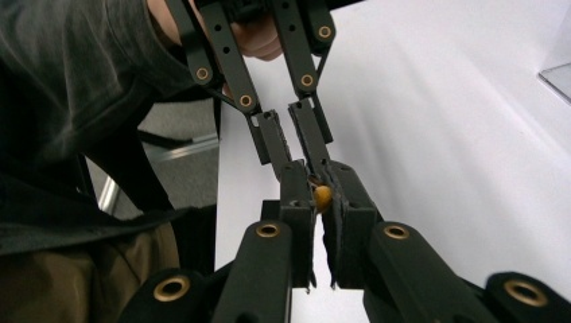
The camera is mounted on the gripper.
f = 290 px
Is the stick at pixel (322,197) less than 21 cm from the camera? Yes
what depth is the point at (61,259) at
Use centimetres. Estimated at 30.6 cm.
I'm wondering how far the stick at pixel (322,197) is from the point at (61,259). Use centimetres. Approximately 34.1 cm.
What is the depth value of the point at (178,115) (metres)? It's roughly 1.513 m from the lens.
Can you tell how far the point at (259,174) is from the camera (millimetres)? 280 mm, roughly.
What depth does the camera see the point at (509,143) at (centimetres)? 23.1 cm from the camera.
